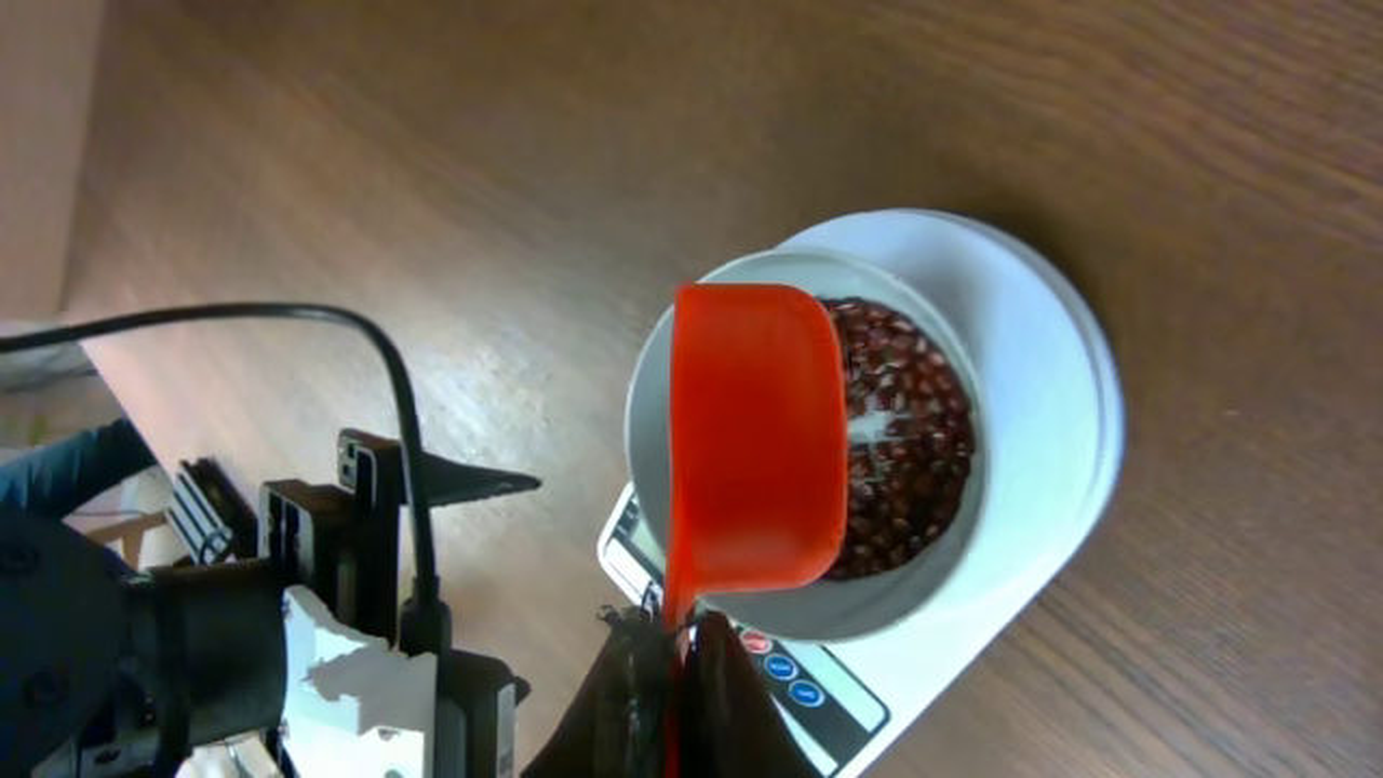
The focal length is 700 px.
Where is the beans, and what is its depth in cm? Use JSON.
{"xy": [908, 435], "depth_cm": 22.5}
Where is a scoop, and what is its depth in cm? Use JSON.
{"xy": [755, 441], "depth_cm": 9.3}
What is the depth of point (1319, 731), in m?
0.214
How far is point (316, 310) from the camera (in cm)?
26.0
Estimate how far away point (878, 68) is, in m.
0.277
